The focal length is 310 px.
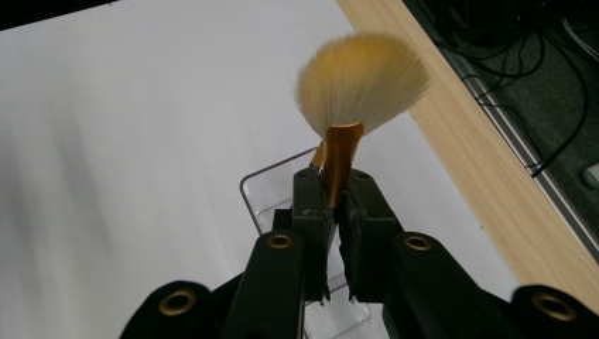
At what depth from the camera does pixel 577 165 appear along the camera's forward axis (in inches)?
45.14

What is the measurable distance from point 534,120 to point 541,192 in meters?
1.104

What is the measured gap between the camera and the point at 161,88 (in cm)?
32.5

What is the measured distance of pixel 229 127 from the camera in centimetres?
31.5

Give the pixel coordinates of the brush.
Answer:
[359, 81]

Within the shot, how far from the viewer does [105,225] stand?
0.908 feet

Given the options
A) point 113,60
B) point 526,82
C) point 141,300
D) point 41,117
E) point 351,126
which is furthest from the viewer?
point 526,82

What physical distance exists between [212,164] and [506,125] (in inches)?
50.00

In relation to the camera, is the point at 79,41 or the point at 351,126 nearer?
the point at 351,126

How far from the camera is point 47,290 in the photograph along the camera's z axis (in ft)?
0.842

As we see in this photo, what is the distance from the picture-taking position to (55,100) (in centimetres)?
31.3

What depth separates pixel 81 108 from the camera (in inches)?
12.29

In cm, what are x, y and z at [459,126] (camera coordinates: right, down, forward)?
(18.8, -5.1, 35.9)

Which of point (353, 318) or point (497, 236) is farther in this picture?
point (497, 236)

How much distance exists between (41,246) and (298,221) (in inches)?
11.87

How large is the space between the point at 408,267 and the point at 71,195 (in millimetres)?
323

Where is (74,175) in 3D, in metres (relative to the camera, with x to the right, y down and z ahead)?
(-0.214, 0.006, 0.290)

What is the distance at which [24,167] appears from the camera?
0.290 metres
